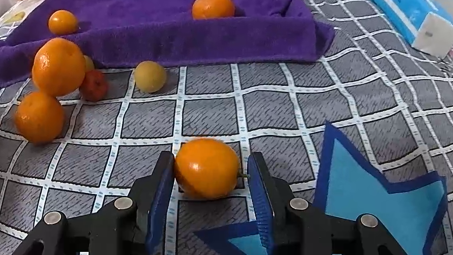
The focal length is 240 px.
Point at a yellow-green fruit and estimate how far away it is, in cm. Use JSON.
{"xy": [149, 73], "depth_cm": 17.2}
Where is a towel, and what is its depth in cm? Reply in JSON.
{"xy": [134, 14], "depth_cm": 26.7}
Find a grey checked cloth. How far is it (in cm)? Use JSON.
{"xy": [415, 114], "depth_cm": 14.3}
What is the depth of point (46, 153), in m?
0.138
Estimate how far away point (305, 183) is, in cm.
12.2
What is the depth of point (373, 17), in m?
0.240
